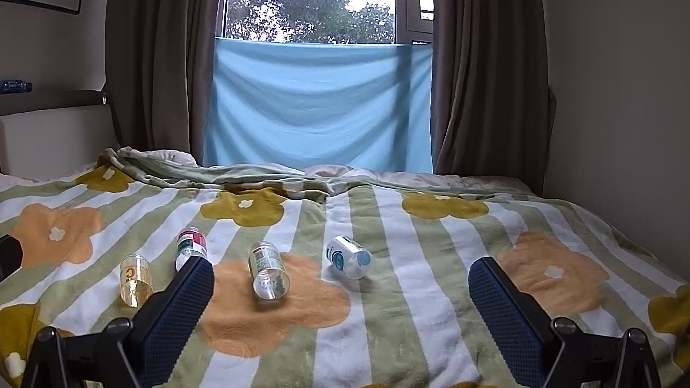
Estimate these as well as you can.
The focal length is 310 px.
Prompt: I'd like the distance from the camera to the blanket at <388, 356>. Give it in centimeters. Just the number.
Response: 32.6

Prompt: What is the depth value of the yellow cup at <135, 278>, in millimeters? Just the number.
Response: 380

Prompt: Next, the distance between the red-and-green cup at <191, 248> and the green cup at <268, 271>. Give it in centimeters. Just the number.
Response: 15.2

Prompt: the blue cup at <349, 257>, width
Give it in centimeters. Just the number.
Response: 6.1

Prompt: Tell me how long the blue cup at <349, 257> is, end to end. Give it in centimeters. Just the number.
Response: 8.9

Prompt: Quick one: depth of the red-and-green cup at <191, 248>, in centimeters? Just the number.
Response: 47.7

